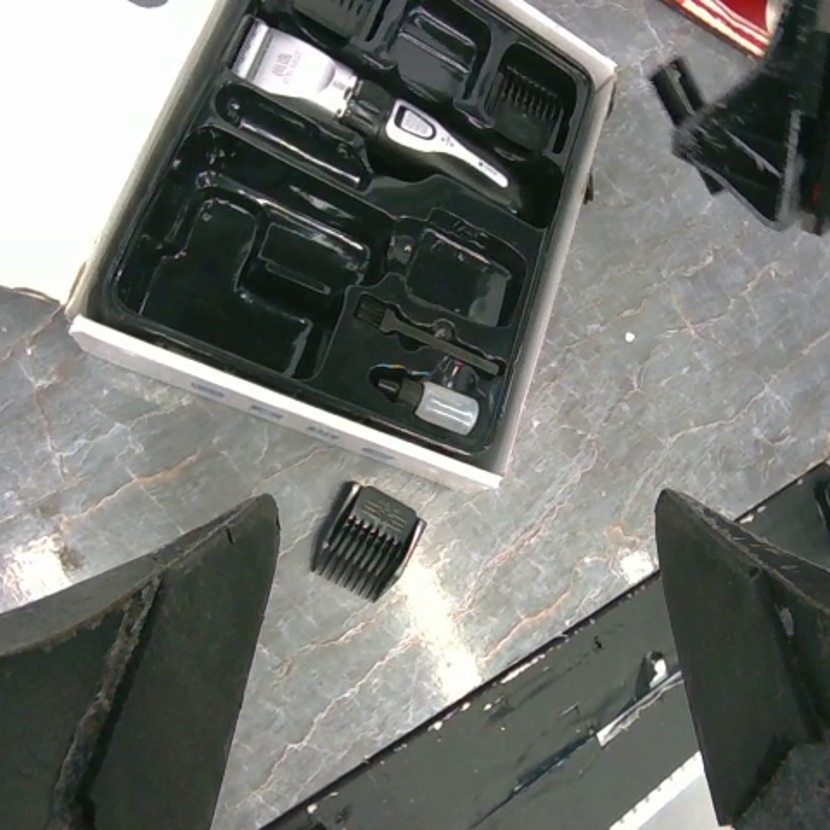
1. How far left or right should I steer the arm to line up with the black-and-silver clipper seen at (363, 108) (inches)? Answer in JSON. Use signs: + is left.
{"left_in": 2}
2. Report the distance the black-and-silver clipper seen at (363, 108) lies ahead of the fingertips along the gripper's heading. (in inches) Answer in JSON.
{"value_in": 11}
